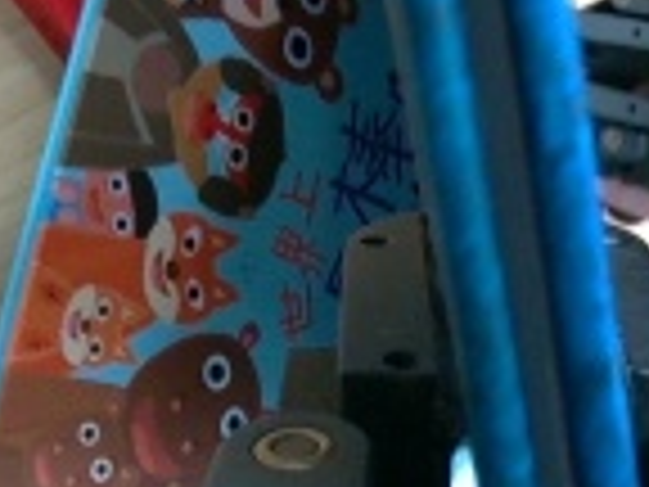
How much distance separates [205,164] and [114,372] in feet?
0.20

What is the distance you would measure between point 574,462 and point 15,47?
0.728 feet

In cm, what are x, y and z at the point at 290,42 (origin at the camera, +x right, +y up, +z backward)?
(-0.9, 5.9, -29.4)

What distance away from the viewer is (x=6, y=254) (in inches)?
9.83

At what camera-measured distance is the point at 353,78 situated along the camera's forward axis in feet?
1.03

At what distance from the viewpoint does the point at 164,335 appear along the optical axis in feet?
0.85

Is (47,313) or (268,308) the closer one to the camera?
(47,313)

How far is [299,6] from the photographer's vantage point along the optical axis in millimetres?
297

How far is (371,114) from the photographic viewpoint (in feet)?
1.05

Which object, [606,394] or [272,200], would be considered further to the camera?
[272,200]

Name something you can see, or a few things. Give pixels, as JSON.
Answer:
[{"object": "blue picture book", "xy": [498, 263]}]

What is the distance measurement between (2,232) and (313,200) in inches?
3.63

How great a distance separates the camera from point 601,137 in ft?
1.03

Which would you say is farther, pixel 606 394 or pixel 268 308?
pixel 268 308

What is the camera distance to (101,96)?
247 millimetres

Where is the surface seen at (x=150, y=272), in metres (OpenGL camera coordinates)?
(-0.044, -0.008, -0.256)

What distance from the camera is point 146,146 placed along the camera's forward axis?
0.26 metres
